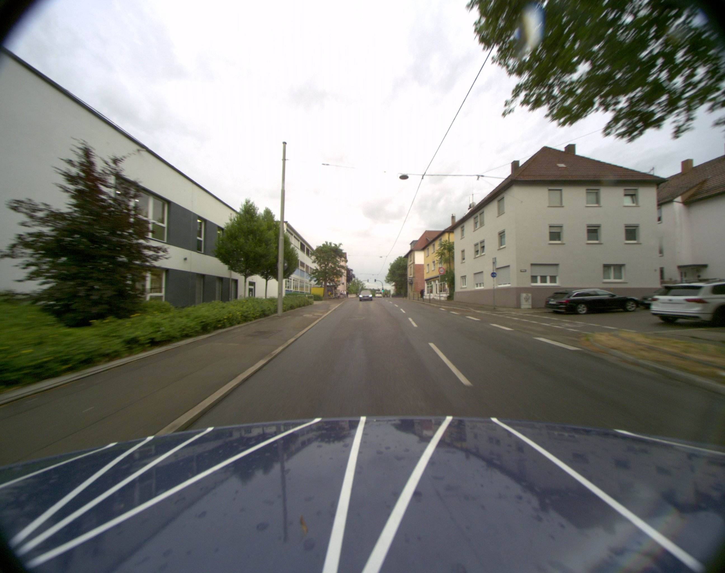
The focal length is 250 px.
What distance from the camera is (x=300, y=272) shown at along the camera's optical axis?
43040 mm

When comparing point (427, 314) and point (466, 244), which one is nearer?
point (427, 314)

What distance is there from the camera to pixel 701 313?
9.25 metres

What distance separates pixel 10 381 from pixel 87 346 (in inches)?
44.5

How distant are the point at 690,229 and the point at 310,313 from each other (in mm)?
32844

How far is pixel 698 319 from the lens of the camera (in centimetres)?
931

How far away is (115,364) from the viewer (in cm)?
512

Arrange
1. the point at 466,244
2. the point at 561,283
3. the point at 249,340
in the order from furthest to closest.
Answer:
1. the point at 466,244
2. the point at 561,283
3. the point at 249,340

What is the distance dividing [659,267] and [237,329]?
113ft

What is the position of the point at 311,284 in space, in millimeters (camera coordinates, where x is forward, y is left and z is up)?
(52195, 10715, 1057)

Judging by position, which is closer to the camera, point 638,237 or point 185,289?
point 185,289

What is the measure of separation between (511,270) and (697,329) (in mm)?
10489

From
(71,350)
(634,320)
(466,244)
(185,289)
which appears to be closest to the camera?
(71,350)

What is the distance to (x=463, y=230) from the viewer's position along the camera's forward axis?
2953cm

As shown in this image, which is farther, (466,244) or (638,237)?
(466,244)

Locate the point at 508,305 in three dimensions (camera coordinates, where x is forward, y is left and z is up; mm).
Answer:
(19771, -11234, -1212)

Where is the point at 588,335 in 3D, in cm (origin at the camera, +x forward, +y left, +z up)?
(910, -804, -163)

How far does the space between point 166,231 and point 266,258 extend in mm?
5839

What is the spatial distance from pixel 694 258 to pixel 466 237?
18368mm

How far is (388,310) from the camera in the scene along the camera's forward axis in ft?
60.5

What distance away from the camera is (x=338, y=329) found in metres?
10.3

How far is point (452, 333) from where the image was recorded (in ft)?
29.5

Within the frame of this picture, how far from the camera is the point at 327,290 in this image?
43851 millimetres
